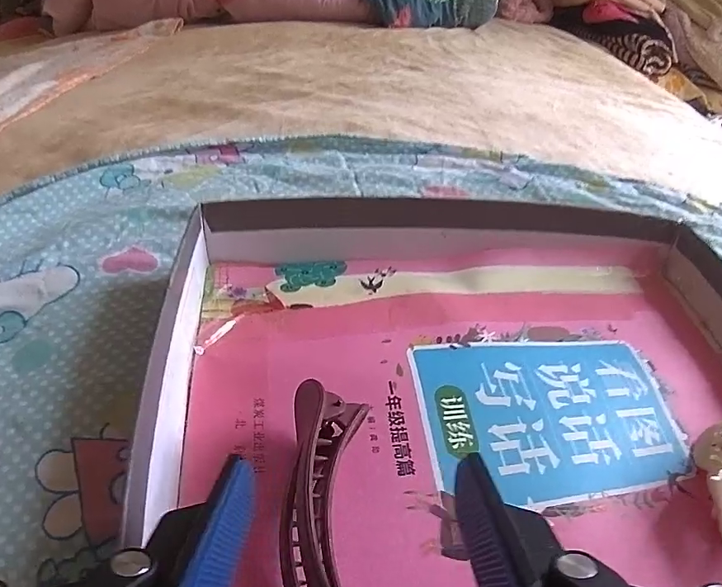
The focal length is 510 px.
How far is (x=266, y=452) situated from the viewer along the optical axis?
0.592 ft

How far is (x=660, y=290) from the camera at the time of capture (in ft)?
0.938

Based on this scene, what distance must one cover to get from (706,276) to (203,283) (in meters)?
0.296

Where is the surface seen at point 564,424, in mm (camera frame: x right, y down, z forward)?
(85, 53, 195)

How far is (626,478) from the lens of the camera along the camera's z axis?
177mm

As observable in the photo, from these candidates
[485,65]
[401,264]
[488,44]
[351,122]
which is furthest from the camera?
[488,44]

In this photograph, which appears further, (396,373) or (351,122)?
(351,122)

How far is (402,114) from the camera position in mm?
476

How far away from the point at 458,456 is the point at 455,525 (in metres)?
0.029

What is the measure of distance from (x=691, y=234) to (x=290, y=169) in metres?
0.280

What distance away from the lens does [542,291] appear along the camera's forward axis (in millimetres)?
270

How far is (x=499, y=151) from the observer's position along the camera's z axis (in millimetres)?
439

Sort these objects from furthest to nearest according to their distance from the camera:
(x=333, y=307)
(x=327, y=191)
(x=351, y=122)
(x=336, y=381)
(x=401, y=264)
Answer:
(x=351, y=122)
(x=327, y=191)
(x=401, y=264)
(x=333, y=307)
(x=336, y=381)

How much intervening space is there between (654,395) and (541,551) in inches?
7.00

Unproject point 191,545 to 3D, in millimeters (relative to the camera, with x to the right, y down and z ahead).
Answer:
(-30, 44, 78)

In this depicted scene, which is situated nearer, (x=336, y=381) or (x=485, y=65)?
(x=336, y=381)

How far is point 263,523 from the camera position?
158 millimetres

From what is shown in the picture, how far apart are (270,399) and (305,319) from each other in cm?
4.9

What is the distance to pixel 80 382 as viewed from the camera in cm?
19.5

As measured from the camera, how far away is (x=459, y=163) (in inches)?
15.37

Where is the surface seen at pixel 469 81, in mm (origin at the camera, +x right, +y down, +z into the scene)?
(140, -279, 615)

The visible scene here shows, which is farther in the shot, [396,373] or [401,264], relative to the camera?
[401,264]

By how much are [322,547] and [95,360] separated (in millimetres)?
140
